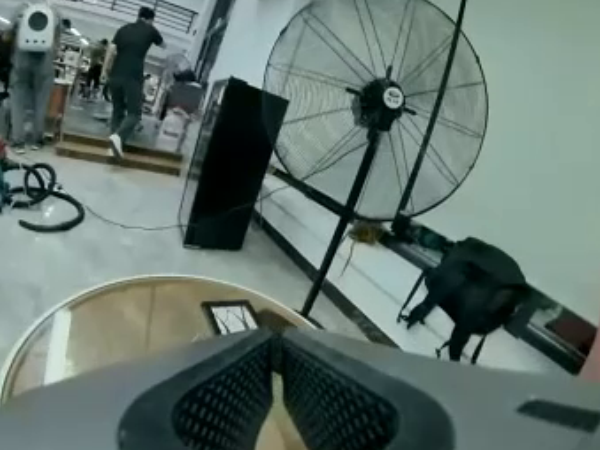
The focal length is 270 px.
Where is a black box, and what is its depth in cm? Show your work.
Position in the image: (232, 165)
Edges: (199, 158), (263, 178)
Apparent size = √((263 - 199)² + (178 - 158)²) = 67 px
Actual size ≈ 46.0 cm
Distance from the camera = focal length · actual size / apparent size = 270 · 46.0 / 67 = 185.4 cm
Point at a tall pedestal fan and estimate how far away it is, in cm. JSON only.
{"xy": [377, 101], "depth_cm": 87.1}
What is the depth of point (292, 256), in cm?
218.1
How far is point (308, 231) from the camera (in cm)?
207.1
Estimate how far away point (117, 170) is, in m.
2.98
